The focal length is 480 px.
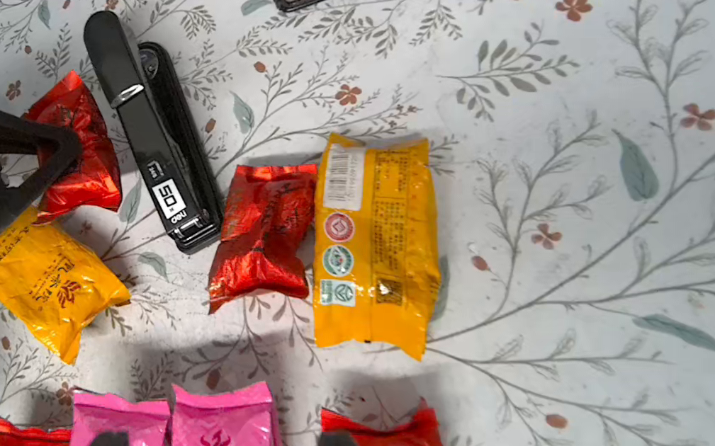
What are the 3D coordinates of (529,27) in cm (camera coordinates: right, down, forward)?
(9.8, -11.1, 32.0)

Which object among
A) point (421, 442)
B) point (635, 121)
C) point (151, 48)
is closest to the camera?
point (421, 442)

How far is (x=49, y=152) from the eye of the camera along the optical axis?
221 millimetres

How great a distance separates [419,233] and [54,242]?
223mm

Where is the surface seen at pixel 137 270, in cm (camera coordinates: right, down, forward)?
(-14.8, 3.1, 29.7)

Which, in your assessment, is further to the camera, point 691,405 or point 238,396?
point 691,405

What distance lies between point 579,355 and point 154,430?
214mm

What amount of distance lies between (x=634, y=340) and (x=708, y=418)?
36 mm

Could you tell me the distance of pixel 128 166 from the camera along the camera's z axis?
31.8 cm

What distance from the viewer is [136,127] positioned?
0.878 feet

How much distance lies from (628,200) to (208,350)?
0.785 feet

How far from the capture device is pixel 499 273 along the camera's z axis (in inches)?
11.32

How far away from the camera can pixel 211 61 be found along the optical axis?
1.097 ft

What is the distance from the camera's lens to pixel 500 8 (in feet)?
1.068

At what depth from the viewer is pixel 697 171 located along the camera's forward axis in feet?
0.962

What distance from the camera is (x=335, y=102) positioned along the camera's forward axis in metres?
0.319

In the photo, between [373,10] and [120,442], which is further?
[373,10]

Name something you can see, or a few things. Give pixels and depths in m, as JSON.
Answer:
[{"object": "red tea bag", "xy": [92, 183], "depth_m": 0.248}, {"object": "stapler", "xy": [156, 137], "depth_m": 0.268}]
